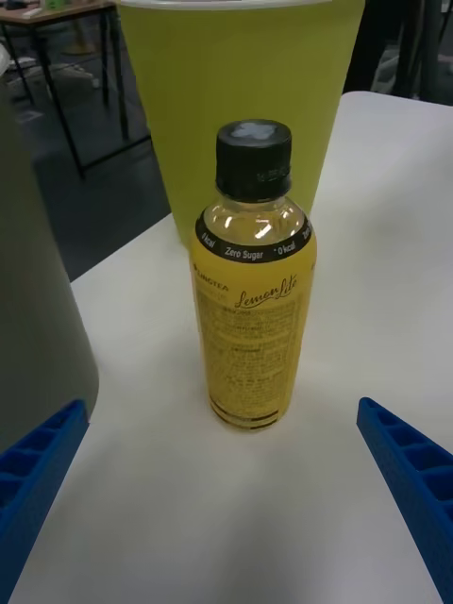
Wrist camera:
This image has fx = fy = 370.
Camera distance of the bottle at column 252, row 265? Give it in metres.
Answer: Looks like 0.157 metres.
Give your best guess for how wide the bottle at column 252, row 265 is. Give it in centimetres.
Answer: About 5.8 centimetres, judging by the image.
